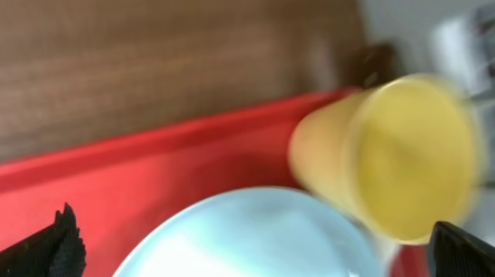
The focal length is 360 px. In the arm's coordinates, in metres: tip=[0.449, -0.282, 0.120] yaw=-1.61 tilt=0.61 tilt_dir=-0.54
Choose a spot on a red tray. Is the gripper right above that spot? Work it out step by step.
Red tray: pixel (133, 178)
Going straight down, the gripper lands at: (185, 182)
Error right in the image ≈ -0.030 m
Error up in the image ≈ 0.003 m
Image right, in the arm's axes = (cos(yaw), sin(yaw)) = (cos(-1.61), sin(-1.61)) = (-0.039, -0.999)
Image up, in the arm's axes = (-sin(yaw), cos(yaw)) = (0.999, -0.039)
Move = error right × image right + error up × image up = -0.030 × (-0.039, -0.999) + 0.003 × (0.999, -0.039) = (0.004, 0.030) m
New position = tip + move = (0.449, -0.282) + (0.004, 0.030) = (0.453, -0.252) m
Length of the move = √(0.004² + 0.030²) = 0.030 m
Lined up (within 0.02 m)? 0.030 ≥ 0.02, so no
